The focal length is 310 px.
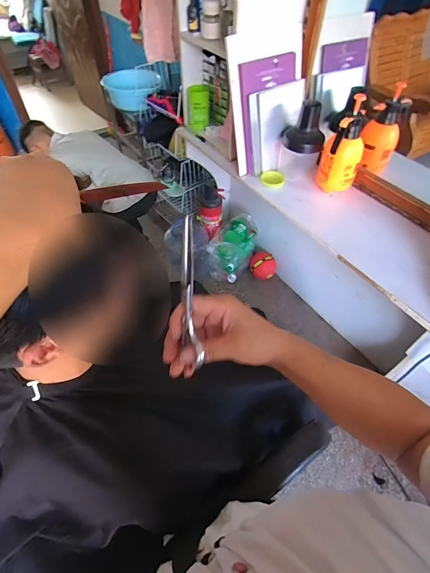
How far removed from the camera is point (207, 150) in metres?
1.337

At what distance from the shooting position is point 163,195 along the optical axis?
6.797ft

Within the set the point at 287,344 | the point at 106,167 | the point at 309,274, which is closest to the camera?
the point at 287,344

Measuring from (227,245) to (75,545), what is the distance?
4.632 ft

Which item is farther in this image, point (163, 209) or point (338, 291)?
point (163, 209)

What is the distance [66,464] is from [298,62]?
1.360m

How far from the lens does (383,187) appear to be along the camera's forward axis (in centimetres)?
106.8

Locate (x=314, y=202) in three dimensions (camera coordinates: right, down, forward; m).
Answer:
(0.361, -0.305, 1.124)

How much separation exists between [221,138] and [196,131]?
0.126m

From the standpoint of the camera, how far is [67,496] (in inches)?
16.70

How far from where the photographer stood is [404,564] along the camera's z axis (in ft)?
0.628

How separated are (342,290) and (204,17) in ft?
4.022

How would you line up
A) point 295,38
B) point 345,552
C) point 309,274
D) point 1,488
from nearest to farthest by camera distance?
point 345,552 → point 1,488 → point 295,38 → point 309,274

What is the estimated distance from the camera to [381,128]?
1.071 meters

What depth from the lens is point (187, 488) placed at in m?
0.557

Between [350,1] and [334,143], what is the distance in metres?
0.696

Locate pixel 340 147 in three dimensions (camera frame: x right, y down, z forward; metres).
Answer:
(0.410, -0.457, 1.014)

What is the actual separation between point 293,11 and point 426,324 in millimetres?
1075

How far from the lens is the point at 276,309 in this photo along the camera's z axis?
1677 mm

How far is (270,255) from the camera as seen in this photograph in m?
1.811

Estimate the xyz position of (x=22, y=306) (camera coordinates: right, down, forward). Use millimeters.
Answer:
(-165, 17, 266)

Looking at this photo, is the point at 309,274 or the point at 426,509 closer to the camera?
the point at 426,509

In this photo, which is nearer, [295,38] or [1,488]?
[1,488]
